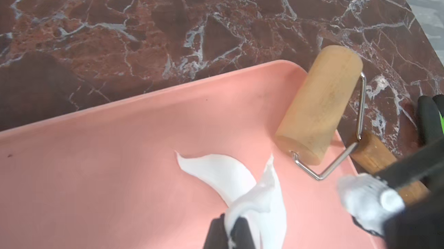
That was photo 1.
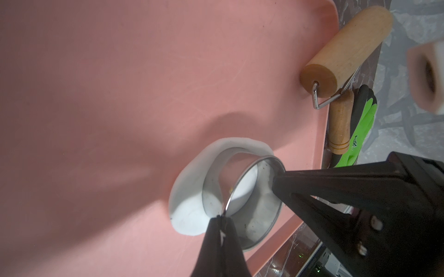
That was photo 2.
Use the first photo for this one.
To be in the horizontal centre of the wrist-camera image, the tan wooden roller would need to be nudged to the left.
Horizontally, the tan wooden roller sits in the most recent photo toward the right.
